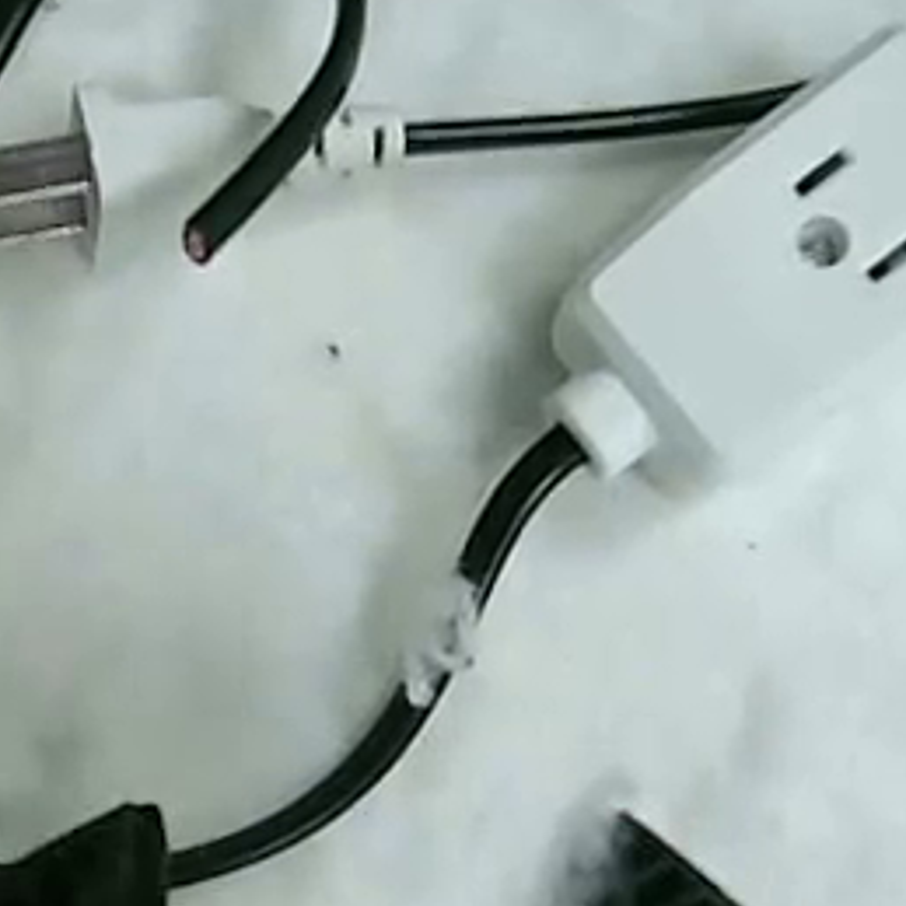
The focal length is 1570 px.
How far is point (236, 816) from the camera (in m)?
0.178
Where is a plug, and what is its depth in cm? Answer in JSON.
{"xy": [851, 225], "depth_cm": 17.2}
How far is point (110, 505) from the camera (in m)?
0.186
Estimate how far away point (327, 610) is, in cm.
18.3
